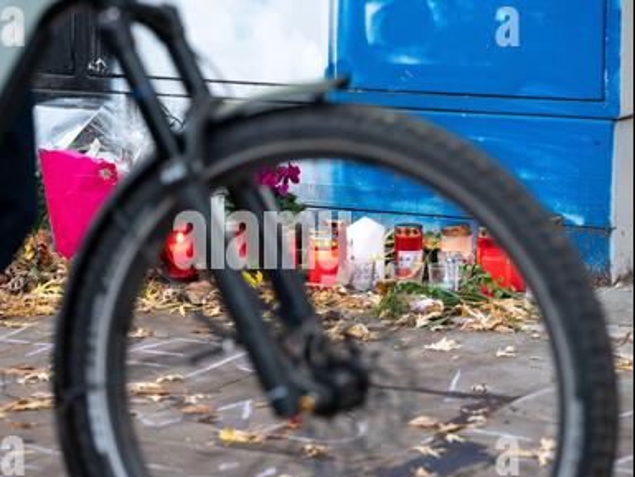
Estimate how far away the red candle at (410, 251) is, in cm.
813.7
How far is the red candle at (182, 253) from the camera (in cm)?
772.4
